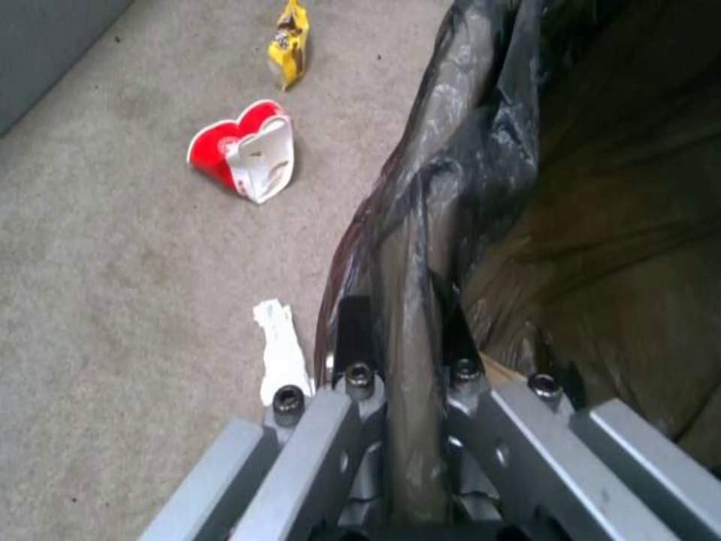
sensor-to-pixel [193, 381] distance (inches): 14.8
depth difference (pixel [44, 140] farther than pixel [50, 255]) (inches): 3.3
pixel [297, 158] vs pixel [189, 424] nearer camera: pixel [189, 424]
camera depth of pixel [176, 157] (inches): 20.2
viewer distance to pixel [171, 173] (inches): 19.6
true distance pixel [297, 158] to pixel [171, 173] (inches): 6.8
